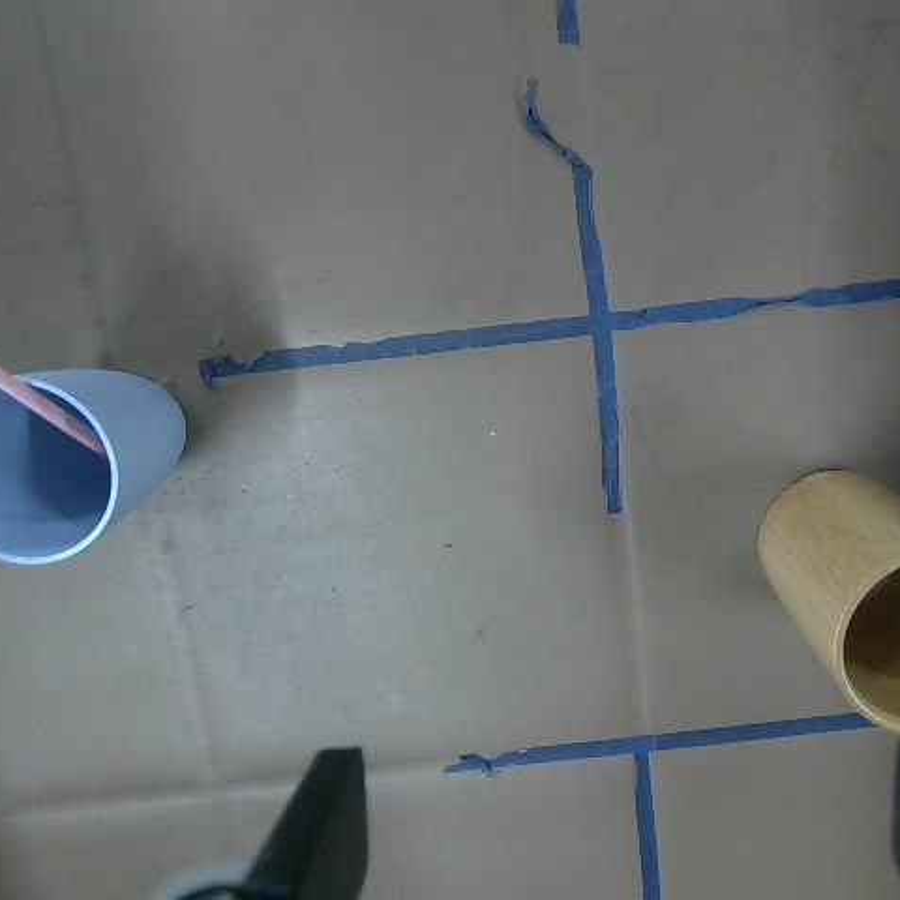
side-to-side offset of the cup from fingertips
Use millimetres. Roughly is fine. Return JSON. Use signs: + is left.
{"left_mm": 257}

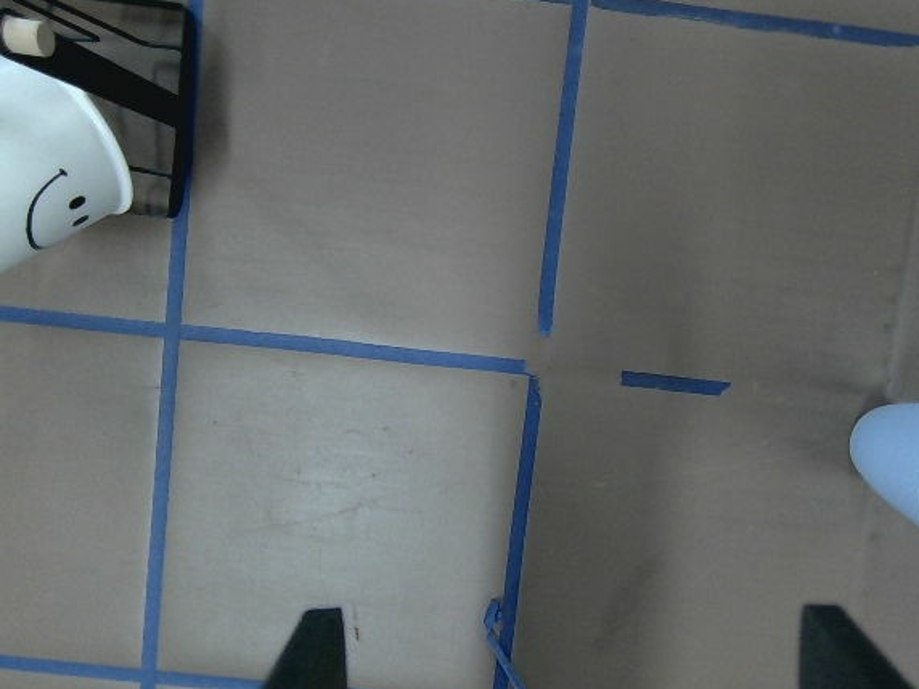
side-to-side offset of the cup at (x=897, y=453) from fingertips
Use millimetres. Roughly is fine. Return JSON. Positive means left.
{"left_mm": -209}

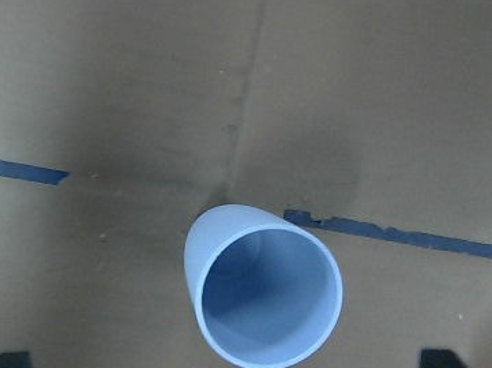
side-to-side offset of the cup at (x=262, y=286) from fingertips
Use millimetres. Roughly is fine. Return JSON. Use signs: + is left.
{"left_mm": -41}

